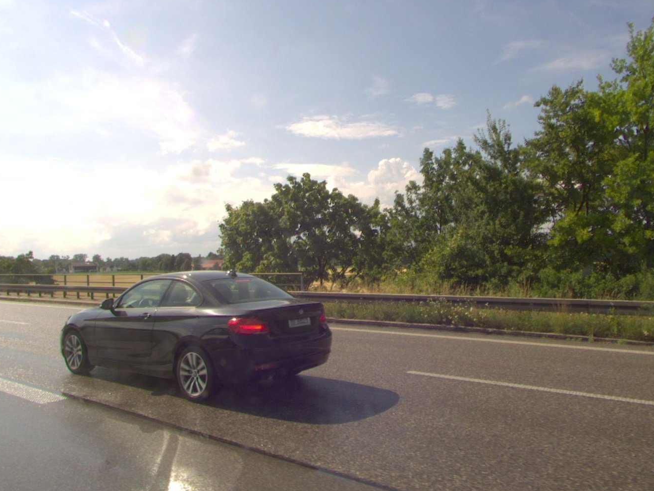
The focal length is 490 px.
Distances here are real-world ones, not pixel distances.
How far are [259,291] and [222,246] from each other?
68.9 feet

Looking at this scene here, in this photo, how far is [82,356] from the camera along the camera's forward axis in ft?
22.5

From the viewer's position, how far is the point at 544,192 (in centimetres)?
1902

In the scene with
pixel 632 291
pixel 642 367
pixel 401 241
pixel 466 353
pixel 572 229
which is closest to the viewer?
pixel 642 367

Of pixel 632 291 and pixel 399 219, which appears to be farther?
pixel 399 219

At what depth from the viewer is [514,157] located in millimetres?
16422

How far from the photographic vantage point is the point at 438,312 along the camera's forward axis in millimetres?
12287

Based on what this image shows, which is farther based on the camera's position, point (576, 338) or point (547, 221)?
point (547, 221)

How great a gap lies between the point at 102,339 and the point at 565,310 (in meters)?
9.41

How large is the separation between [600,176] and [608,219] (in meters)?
1.27

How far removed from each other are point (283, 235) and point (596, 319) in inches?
669

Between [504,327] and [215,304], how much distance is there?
26.7 feet

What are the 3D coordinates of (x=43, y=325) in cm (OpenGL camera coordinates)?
(-763, -207, -1290)

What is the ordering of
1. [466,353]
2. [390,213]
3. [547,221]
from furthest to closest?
[390,213], [547,221], [466,353]

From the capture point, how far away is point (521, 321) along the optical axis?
11341 millimetres

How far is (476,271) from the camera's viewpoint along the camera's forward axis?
16.2 meters

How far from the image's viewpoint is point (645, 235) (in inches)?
523

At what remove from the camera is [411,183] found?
21.7m

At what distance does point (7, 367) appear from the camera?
7369mm

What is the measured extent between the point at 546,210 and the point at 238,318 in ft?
43.2

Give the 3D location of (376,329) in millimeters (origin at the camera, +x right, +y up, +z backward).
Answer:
(1235, -2016, -12050)

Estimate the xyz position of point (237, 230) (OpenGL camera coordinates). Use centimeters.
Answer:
(-497, 79, -2711)

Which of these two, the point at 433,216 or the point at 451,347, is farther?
the point at 433,216
